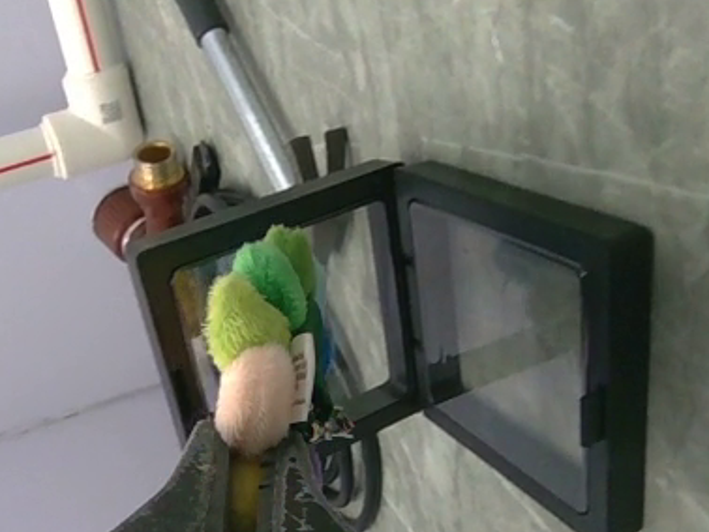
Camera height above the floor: 10.4 cm
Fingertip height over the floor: 6.9 cm
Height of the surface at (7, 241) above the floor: 8.3 cm
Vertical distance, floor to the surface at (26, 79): 4.5 cm
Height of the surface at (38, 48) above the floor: 3.4 cm
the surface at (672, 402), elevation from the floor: 0.0 cm
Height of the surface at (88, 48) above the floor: 1.9 cm
